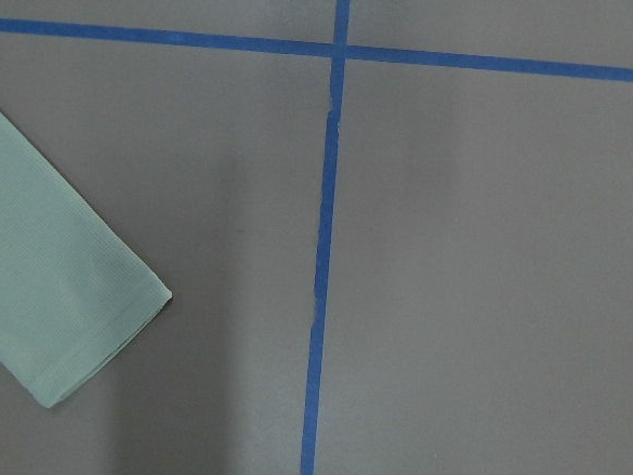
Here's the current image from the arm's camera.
Q: Can you tell how far the spot at (x=165, y=307) is from the camera? [millimetres] A rough figure will do.
A: 370 mm.
Q: I want to know how far the spot at (x=148, y=187) is from the camera. [millimetres] A rough figure will do.
A: 369 mm.
Q: Estimate, in the real 3D scene, the distance from the spot at (x=372, y=206) to the spot at (x=501, y=371). [millimetres] A rough figure will do.
A: 158 mm.
